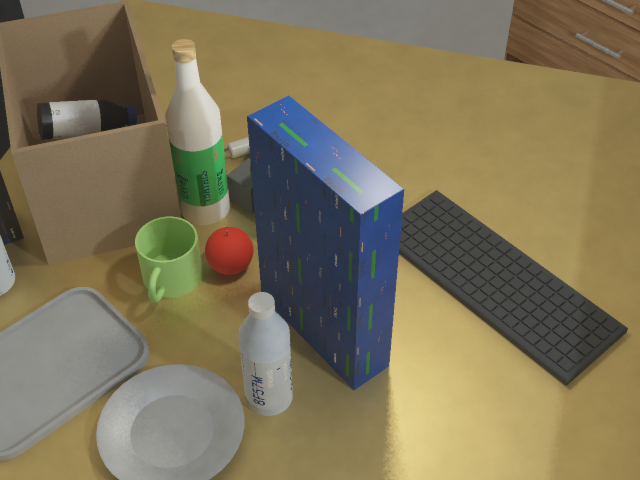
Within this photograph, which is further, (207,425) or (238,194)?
(238,194)

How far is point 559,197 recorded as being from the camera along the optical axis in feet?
4.791

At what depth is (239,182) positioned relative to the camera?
141.4cm

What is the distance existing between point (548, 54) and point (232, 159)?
45.78 inches

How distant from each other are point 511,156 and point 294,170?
0.582 m

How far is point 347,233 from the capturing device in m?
1.024

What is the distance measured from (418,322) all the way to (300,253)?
0.781 ft

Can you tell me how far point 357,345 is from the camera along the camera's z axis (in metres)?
1.153

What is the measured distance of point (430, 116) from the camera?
159.2 centimetres

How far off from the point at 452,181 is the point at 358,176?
497 millimetres

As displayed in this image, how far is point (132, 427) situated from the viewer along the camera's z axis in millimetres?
1184

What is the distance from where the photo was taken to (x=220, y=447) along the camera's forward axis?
3.794 ft

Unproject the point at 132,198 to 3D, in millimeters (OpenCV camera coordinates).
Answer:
(-265, -59, 1328)

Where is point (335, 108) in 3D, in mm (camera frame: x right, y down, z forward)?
(26, -225, 1608)

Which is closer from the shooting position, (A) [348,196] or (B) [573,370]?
(A) [348,196]

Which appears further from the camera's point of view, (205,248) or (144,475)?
(205,248)

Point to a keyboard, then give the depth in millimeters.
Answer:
(506, 288), 1316 millimeters

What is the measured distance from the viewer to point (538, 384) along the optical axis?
48.37 inches
